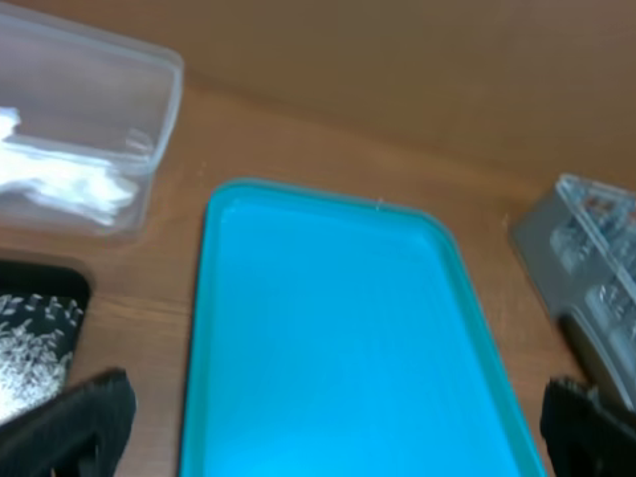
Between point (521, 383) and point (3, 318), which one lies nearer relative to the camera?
point (3, 318)

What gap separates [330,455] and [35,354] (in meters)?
0.22

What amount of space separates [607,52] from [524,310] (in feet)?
1.32

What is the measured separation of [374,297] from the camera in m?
0.45

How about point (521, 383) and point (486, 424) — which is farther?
point (521, 383)

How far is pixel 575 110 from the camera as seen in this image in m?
0.67

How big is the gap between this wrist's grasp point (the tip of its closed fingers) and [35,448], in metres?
0.06

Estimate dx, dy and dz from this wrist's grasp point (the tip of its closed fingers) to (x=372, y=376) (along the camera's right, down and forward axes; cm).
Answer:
(4.6, 9.1, 29.2)

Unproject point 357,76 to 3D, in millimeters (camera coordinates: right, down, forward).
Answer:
(56, -230, 609)

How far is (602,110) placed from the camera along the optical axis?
668 millimetres

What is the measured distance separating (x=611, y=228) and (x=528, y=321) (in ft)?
0.87

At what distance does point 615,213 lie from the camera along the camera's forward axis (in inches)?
24.63

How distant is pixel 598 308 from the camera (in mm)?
478

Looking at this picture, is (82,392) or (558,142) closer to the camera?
(82,392)

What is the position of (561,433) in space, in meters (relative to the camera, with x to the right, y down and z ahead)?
(0.050, 0.040, 0.085)

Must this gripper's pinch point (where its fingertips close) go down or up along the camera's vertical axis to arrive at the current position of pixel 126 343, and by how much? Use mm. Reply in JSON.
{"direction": "down", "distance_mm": 47}

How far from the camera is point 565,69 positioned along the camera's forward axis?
61.6 centimetres

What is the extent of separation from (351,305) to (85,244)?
0.25m

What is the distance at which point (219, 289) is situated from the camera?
39.5 cm

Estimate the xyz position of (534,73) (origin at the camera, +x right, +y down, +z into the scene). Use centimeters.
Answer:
(32.1, -24.4, 61.7)

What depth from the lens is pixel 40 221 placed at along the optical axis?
0.38m

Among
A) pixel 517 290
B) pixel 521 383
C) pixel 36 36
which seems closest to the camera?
pixel 36 36

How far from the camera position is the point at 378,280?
1.540 ft

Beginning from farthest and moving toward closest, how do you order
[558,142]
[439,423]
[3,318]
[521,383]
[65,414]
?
[558,142]
[521,383]
[439,423]
[3,318]
[65,414]

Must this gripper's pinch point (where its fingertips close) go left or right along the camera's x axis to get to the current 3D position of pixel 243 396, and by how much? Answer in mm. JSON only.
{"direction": "left", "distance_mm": 62}

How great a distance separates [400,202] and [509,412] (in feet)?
0.96

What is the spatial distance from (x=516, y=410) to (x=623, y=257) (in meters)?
0.35
